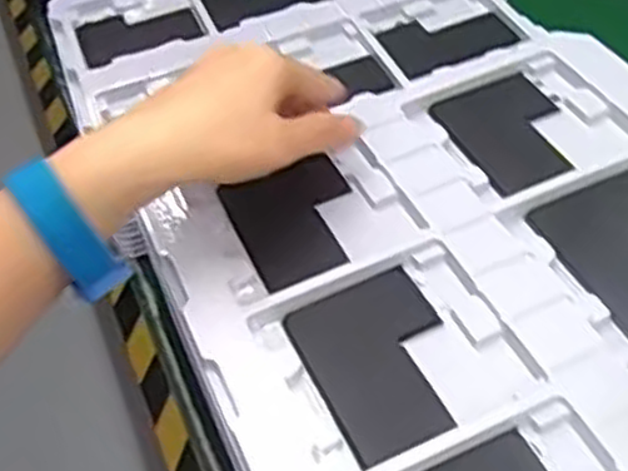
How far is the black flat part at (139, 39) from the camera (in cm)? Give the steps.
Edge pixels: (80, 49), (195, 15)
True size ≈ 9.3 cm
Size in pixels = sqrt((195 - 80)^2 + (49 - 15)^2) = 120 px
Focal length ≈ 900 px
Depth = focal length * true size / size in pixels = 900 * 9.3 / 120 = 69.8 cm
